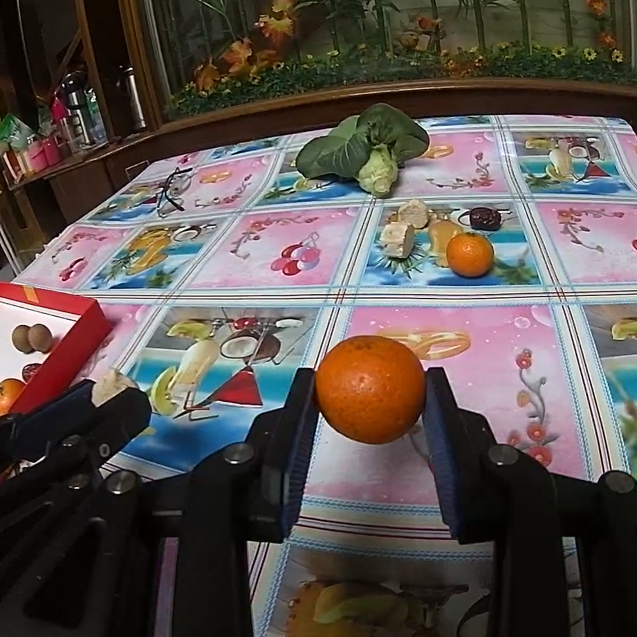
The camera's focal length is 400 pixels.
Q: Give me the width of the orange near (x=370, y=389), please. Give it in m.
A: Approx. 0.029 metres
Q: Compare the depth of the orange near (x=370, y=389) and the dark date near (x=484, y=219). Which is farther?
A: The dark date
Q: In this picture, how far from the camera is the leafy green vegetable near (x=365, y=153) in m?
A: Approx. 0.360 metres
